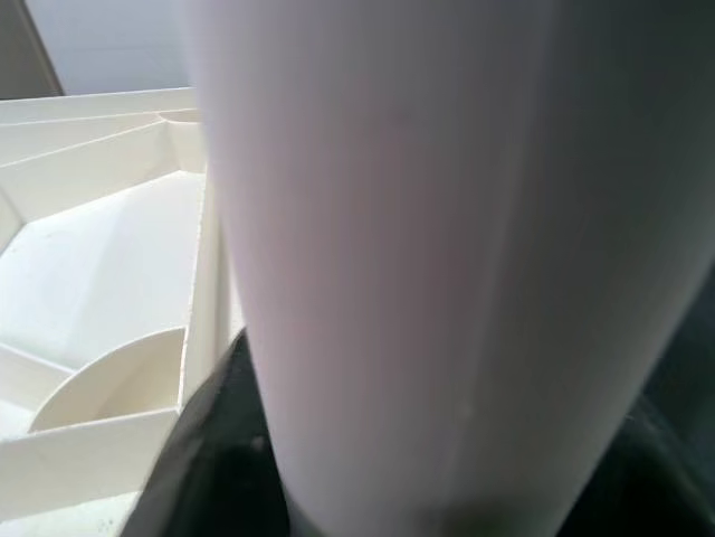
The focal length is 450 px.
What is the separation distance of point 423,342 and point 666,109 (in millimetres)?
32

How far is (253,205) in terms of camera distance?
0.052 metres

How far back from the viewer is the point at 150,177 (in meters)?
0.316

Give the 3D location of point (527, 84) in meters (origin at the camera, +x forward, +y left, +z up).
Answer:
(0.038, -0.015, 0.015)

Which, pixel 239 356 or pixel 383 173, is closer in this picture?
pixel 383 173

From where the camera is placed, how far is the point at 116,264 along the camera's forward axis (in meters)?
0.245

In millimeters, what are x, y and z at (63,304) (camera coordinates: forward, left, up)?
(218, 143, -21)

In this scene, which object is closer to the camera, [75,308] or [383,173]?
[383,173]

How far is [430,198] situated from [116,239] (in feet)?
0.876

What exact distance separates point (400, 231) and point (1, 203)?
32.6 cm

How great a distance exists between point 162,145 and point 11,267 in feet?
0.406

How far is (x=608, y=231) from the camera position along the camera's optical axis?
0.145 ft

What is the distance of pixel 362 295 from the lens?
49mm

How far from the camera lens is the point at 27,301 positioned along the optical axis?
0.222m

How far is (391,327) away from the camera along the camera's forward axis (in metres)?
0.050

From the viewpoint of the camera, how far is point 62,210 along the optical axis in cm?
30.0

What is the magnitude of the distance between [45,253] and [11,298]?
0.134 ft

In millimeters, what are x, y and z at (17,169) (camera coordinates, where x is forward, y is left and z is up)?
(293, 222, 60)

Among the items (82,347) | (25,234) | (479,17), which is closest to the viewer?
(479,17)

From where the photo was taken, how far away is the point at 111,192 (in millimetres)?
306

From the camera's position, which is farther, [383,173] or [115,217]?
[115,217]

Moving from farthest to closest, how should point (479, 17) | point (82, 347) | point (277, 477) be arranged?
1. point (82, 347)
2. point (277, 477)
3. point (479, 17)
